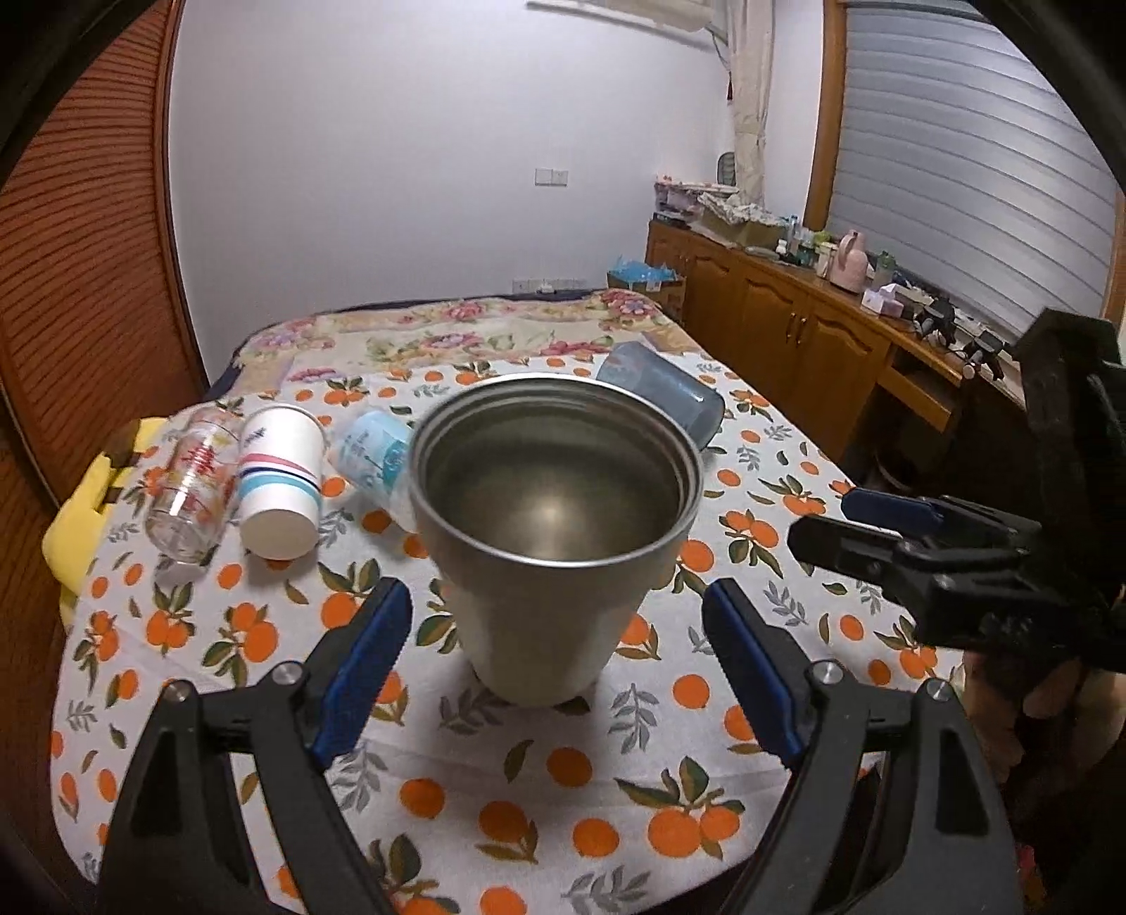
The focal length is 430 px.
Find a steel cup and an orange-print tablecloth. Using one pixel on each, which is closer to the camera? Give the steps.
Steel cup: pixel (554, 534), depth ≈ 17.5 cm
Orange-print tablecloth: pixel (564, 796), depth ≈ 15.2 cm
Depths: 15.2 < 17.5
Answer: orange-print tablecloth
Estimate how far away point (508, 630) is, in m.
0.121
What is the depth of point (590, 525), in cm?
17.3
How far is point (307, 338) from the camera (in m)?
1.058
